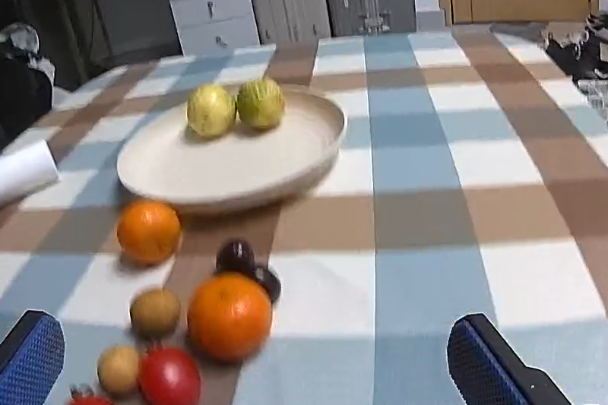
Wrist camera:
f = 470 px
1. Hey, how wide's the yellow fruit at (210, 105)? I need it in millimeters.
approx. 45 millimeters
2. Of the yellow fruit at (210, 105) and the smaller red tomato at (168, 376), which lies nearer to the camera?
the smaller red tomato
